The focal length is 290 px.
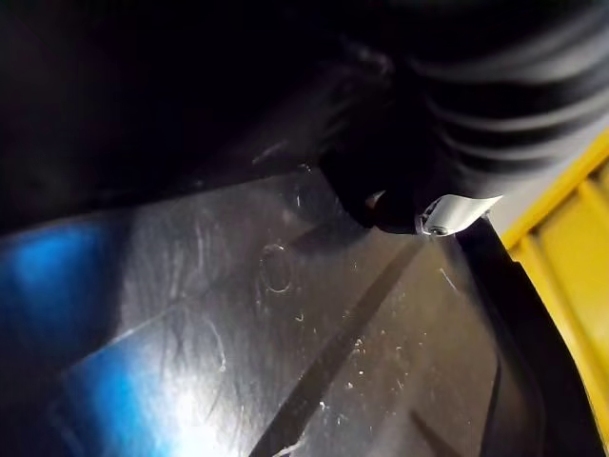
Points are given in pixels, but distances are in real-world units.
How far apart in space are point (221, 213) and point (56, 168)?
0.038 metres

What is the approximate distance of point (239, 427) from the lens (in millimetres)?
84

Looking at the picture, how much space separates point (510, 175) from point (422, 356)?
0.120 m

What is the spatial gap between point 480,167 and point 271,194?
0.205 ft

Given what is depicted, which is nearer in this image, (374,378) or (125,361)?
(125,361)

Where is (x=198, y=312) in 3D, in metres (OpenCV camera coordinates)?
(-0.029, 0.020, 0.076)

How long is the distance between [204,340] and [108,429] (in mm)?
46

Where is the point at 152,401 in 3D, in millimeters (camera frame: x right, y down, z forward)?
(-38, 40, 70)

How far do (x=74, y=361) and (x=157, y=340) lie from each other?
1.5 centimetres

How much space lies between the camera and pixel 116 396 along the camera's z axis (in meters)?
0.060

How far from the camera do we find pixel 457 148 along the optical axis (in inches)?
2.78

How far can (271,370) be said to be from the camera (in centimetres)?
10.1

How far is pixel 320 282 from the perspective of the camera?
0.391 ft

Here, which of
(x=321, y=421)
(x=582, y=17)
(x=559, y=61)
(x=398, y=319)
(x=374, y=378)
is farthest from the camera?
(x=398, y=319)

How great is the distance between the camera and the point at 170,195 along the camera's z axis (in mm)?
76

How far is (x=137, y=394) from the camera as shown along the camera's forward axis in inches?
2.57

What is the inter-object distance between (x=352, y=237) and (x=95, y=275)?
89 mm

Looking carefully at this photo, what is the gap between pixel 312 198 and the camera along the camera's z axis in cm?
11.3

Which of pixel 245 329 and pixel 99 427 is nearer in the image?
pixel 99 427

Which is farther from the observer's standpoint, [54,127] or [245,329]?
[245,329]

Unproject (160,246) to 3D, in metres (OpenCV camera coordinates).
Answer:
(-0.037, 0.002, 0.071)

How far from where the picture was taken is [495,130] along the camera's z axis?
0.061m

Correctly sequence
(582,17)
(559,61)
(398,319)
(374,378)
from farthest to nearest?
(398,319) → (374,378) → (582,17) → (559,61)
